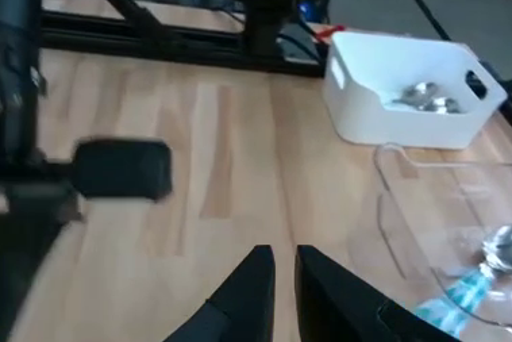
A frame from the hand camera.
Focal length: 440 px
Prompt: If the white bin seen at (378, 62) were pushed directly toward the centre of the photo, which way would it move in the image, left or right?
Response: left

Prompt: Would turning the camera left swing it away from or toward the white bin seen at (378, 62)?
Response: away from

